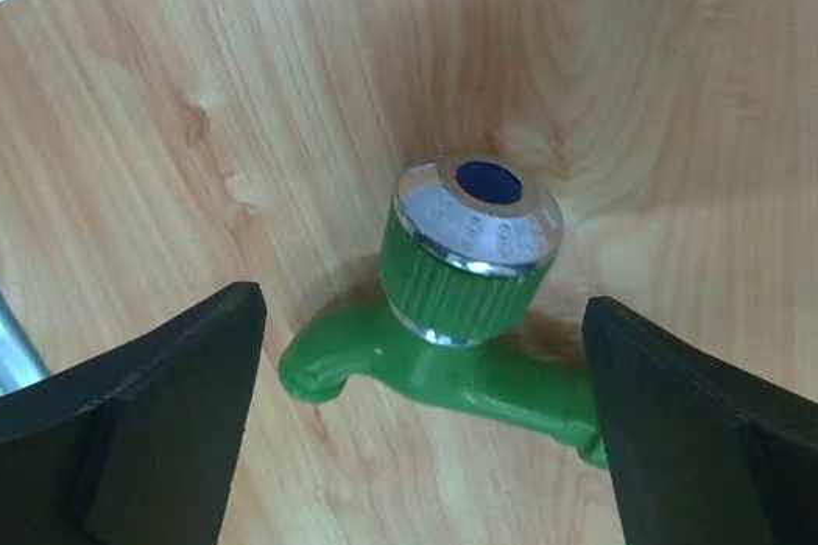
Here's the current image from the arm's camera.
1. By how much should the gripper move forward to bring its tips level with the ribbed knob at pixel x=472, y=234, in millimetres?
5 mm
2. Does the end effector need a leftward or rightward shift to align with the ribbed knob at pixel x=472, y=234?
Right
